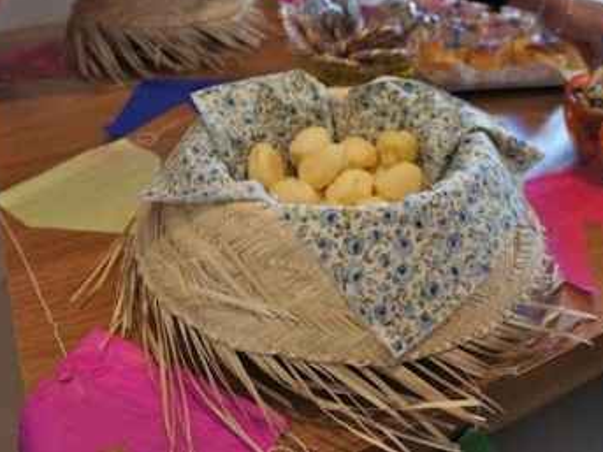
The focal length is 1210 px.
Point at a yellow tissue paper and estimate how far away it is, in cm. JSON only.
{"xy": [85, 190], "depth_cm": 130.3}
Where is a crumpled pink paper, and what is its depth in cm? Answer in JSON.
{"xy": [598, 208], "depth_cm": 127.7}
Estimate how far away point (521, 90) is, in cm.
151.9
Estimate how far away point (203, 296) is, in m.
1.050
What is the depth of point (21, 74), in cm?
159.4
